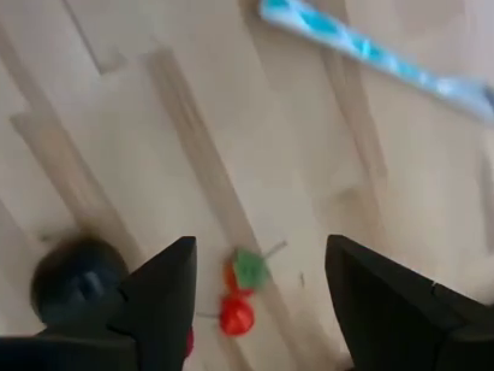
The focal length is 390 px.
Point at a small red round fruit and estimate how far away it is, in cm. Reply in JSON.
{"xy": [238, 318], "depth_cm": 27.0}
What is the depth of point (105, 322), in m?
0.061
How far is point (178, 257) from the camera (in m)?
0.089
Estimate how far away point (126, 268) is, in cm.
25.1
